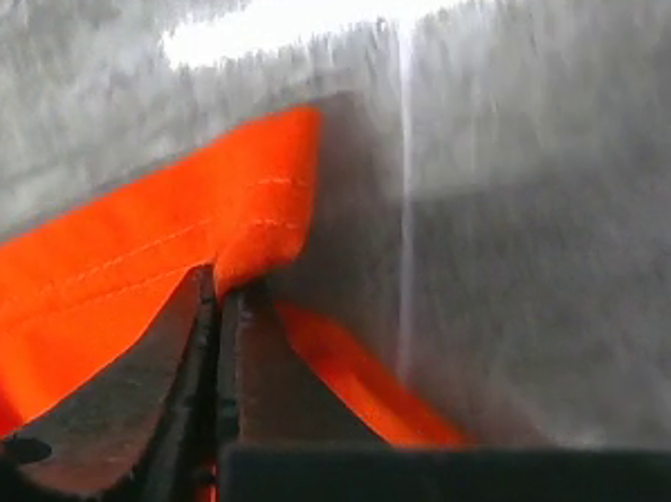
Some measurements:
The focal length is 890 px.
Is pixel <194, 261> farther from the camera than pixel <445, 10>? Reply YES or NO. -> YES
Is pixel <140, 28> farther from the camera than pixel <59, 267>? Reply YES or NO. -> NO
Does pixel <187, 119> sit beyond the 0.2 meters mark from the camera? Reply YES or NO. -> NO
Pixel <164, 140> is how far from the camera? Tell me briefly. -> Around 0.153 meters.
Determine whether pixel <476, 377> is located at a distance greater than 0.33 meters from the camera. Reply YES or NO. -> NO
